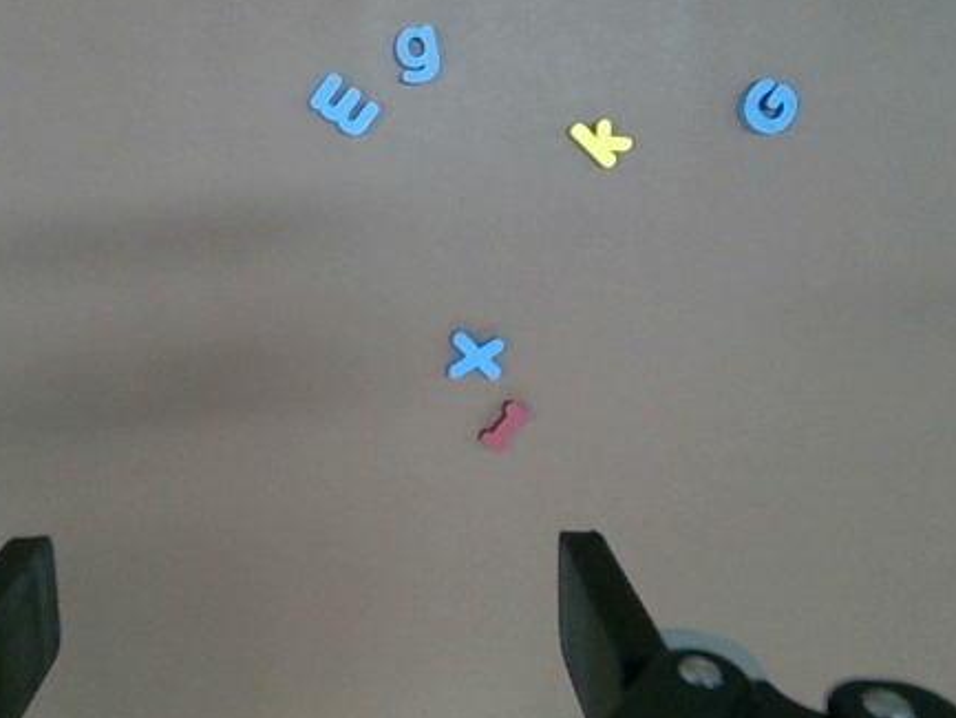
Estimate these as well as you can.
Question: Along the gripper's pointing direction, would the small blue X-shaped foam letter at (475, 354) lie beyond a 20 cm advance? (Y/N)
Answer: Y

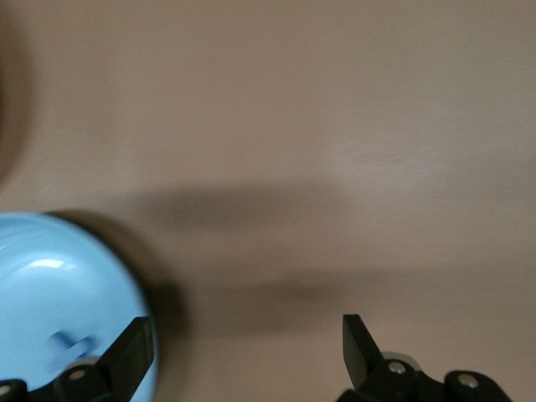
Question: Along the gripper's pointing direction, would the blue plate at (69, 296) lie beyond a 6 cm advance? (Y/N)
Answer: Y

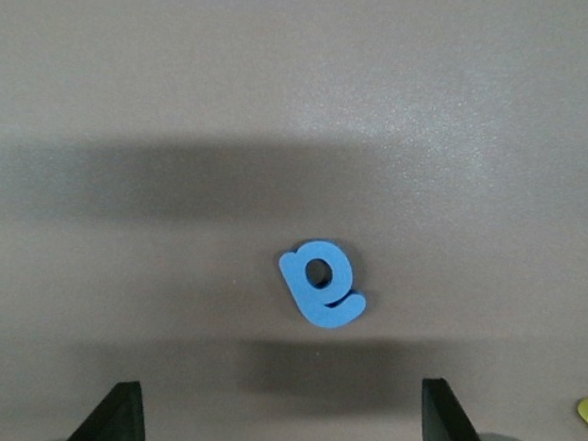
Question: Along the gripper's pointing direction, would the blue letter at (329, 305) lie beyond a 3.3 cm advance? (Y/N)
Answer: N

